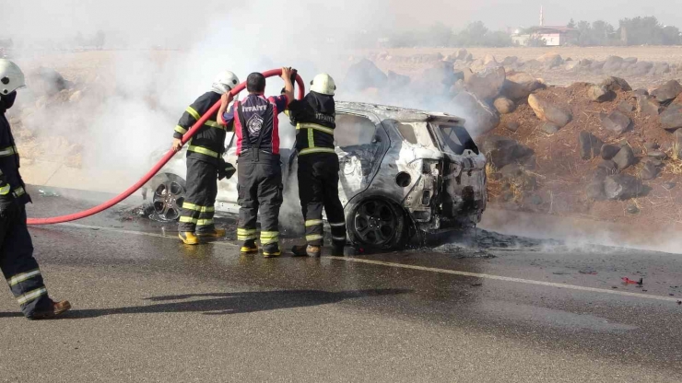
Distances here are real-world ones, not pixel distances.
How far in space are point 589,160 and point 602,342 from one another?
802 cm

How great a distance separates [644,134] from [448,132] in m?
5.81

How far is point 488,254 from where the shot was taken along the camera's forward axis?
868 centimetres

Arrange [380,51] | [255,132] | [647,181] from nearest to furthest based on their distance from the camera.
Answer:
[255,132] → [647,181] → [380,51]

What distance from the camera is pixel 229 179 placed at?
9.30 meters

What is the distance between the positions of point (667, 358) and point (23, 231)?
4.43 m

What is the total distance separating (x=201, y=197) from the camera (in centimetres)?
873

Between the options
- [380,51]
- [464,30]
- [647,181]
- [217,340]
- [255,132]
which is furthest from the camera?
[464,30]

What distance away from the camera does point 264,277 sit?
7.23m

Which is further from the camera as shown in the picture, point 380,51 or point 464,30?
point 464,30

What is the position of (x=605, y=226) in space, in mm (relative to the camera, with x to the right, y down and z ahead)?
(3663, 478, 11344)

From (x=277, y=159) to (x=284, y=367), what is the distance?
3592 millimetres

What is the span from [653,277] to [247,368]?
463 centimetres

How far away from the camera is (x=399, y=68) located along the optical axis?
28.1m

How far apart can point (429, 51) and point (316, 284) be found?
3773 cm

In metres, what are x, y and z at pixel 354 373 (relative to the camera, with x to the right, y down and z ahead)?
(0.08, 1.07, 4.82)

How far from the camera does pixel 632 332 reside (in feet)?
19.1

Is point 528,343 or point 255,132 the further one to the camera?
point 255,132

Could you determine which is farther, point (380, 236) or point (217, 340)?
point (380, 236)

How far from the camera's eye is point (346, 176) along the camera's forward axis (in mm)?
8758

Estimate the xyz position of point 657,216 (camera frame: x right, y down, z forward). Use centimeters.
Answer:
(455, 36, 1179)

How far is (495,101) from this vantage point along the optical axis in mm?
14555

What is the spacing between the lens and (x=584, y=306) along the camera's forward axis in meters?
6.52
